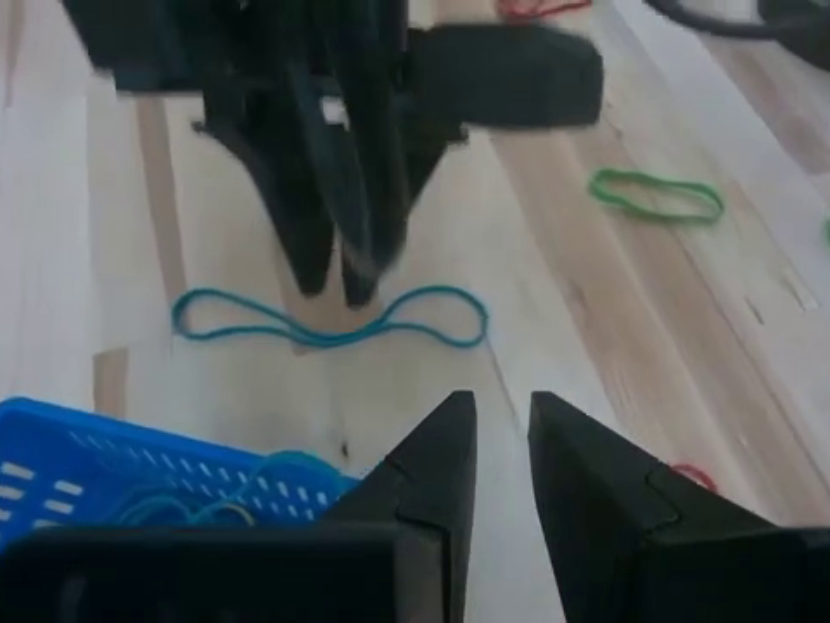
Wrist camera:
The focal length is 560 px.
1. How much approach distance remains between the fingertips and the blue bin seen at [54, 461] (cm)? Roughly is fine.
About 8 centimeters, forward only.
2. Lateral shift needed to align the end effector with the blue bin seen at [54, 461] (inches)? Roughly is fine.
6 inches left, more or less.
